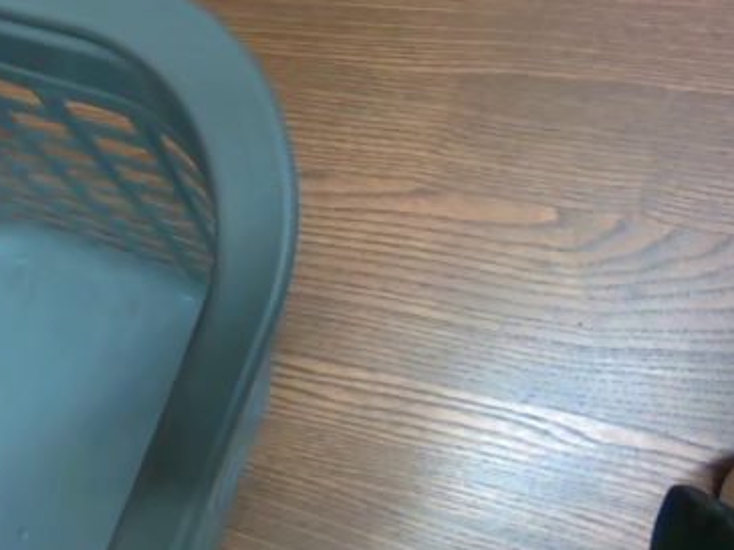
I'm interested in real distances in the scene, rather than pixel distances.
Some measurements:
how far away is point 303,142 from point 47,198
=> 17.9 cm
how far away is point 636,238 from point 238,83
=> 33.6 cm
how far away is point 378,506 from point 537,387
=> 11.8 cm
Would you say point 238,83 or point 47,198 is farther from the camera?
=> Point 47,198
How far is point 297,268 from me, looking through this camera?
=> 42.6 cm
I'd like the distance from the camera to point 537,387.
=> 40.5 cm
Camera-to-point 378,506 range?
=> 39.2 cm
Is the gap between the camera and point 636,238 smaller than 60 cm? (Y/N)
=> Y
